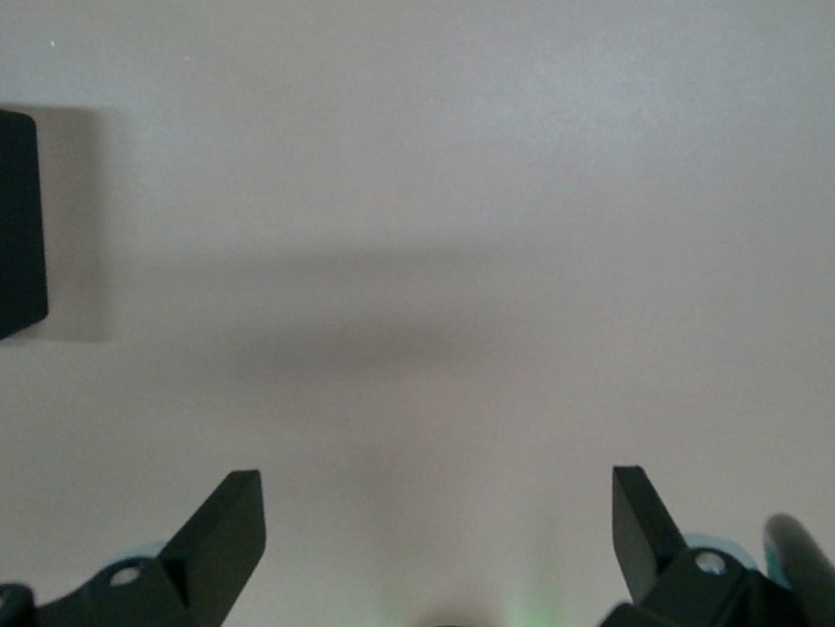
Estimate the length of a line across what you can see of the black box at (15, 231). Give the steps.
Actual span ≈ 21.5 cm
Edges: (15, 114), (15, 331)
Apparent span = 331 − 114 = 217 px
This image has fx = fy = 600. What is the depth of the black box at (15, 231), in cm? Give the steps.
Depth = focal length × actual span / apparent span = 600 × 21.5 / 217 = 59.4 cm
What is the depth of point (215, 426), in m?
0.667
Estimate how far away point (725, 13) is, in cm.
57.9
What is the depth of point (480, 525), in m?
0.678
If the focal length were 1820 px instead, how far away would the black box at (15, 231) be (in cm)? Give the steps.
Depth = focal length × actual span / apparent span = 1820 × 21.5 / 217 = 180.3 cm
